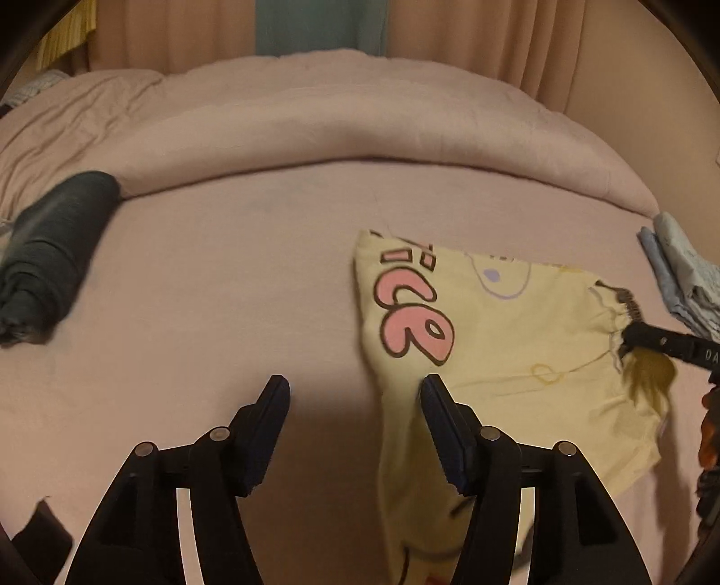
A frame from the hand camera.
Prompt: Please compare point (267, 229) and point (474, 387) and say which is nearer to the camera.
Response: point (474, 387)

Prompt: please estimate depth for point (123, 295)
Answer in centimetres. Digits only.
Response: 16.3

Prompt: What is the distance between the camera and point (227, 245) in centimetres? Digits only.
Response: 20.1

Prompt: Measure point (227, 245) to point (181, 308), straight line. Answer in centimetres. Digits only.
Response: 6.6

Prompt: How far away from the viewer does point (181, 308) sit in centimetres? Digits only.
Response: 16.1

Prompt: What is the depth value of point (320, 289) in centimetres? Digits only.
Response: 17.8

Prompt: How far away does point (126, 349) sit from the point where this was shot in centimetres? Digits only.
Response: 13.7

